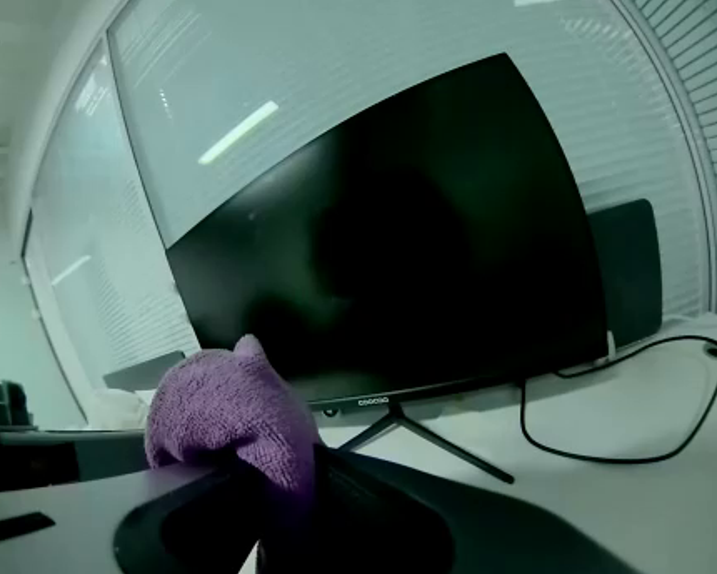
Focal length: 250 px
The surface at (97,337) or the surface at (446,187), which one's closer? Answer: The surface at (446,187)
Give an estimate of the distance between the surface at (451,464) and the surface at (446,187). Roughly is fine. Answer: Approximately 14 inches
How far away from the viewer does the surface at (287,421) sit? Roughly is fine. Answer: Approximately 3 inches
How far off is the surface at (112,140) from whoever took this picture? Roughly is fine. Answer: Approximately 22 inches
